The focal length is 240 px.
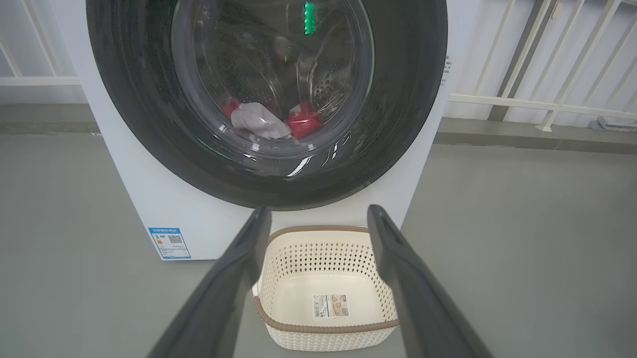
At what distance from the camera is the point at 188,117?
40.2 cm

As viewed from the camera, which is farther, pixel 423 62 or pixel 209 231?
pixel 209 231

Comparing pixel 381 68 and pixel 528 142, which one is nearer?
pixel 381 68

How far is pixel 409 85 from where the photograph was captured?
36.0cm

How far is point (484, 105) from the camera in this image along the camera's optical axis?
1.62m

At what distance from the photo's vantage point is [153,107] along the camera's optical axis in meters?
0.37

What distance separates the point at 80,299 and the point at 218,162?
489 millimetres

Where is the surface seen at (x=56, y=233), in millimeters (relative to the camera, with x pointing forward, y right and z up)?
(674, -770, -120)

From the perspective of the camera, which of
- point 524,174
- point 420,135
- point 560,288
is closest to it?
point 420,135

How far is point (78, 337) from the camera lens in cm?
46.9

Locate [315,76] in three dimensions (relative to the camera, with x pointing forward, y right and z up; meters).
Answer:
(0.462, -0.006, 0.223)

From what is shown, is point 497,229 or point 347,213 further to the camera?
point 497,229

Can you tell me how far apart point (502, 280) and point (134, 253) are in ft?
3.33

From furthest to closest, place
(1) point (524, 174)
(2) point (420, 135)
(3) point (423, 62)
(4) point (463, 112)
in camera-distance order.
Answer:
(4) point (463, 112), (1) point (524, 174), (2) point (420, 135), (3) point (423, 62)

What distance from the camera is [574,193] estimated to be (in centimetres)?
106.3

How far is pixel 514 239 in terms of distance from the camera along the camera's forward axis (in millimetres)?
791

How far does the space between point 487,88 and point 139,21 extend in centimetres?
175.1

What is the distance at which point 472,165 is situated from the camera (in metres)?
1.21

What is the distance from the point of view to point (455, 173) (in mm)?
1124

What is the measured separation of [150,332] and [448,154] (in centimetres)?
140.8

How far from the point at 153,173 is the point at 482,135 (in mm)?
1599

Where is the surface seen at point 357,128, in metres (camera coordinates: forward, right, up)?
(0.429, 0.069, 0.114)

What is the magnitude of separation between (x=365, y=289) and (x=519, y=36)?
5.378ft
